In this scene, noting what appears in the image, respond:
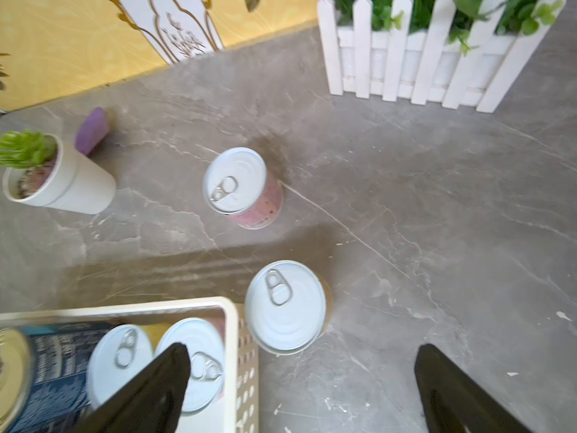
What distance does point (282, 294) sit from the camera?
0.744 feet

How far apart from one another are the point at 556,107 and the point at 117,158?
2.038 ft

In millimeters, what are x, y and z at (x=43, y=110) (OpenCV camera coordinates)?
(-507, -205, 525)

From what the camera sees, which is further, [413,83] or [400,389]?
[413,83]

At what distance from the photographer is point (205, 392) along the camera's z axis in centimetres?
21.7

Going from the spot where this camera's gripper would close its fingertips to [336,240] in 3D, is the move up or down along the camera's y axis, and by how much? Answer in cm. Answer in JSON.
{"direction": "up", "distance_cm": 2.4}

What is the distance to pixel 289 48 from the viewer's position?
1.322 ft

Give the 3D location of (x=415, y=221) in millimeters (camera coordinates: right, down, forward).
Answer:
(145, 6, 272)

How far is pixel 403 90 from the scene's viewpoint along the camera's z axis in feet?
1.00

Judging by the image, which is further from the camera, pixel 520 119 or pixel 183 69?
pixel 183 69

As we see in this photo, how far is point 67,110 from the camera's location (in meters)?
0.50

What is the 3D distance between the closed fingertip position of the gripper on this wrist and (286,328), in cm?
12.9

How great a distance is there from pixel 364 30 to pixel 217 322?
12.31 inches

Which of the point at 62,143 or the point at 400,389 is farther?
the point at 62,143

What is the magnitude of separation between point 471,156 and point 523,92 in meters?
0.10

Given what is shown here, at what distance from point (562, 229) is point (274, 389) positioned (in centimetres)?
33.2

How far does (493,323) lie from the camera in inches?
8.92

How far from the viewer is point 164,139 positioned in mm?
413

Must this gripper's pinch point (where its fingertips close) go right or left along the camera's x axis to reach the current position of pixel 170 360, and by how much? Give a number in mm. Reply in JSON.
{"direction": "left", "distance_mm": 47}

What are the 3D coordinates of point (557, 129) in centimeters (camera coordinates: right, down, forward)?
(30.2, -9.1, 26.0)

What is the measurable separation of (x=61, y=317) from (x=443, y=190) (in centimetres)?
43.2

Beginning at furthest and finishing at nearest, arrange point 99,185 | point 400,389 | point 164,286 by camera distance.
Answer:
point 99,185 → point 164,286 → point 400,389

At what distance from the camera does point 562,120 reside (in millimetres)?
262

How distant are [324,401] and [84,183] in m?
0.41

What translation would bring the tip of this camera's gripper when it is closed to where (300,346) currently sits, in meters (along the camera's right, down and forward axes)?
(0.007, 0.054, 0.115)

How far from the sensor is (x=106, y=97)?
1.594ft

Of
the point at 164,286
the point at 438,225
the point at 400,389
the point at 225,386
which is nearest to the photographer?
the point at 225,386
